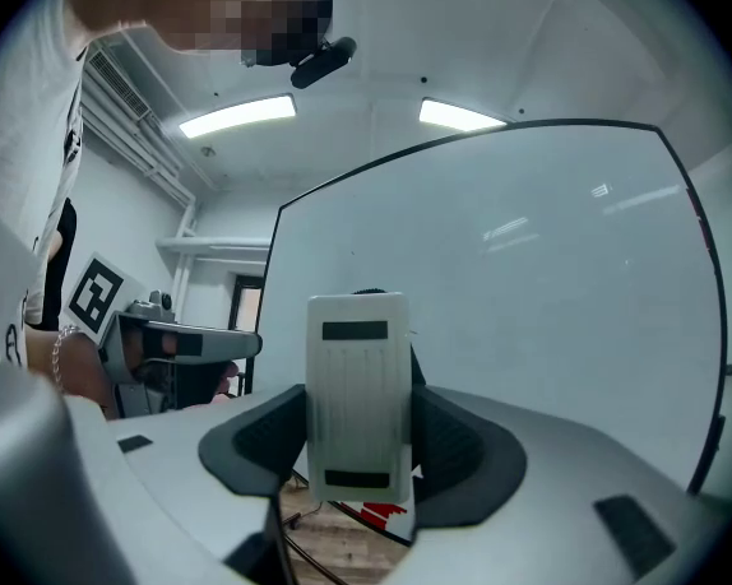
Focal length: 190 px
the white eraser near x=357, y=398 depth estimate:
8.3cm
point x=339, y=440 depth estimate:
8.0cm
point x=283, y=240 depth estimate:
63.4cm
point x=388, y=431 depth estimate:
8.0cm
point x=461, y=324 depth estimate:
29.4cm
point x=350, y=172 depth estimate:
51.6cm
lens-to-point x=283, y=176 distance:
230.9cm
the white eraser near x=357, y=398 distance from point x=283, y=240:
66.3cm
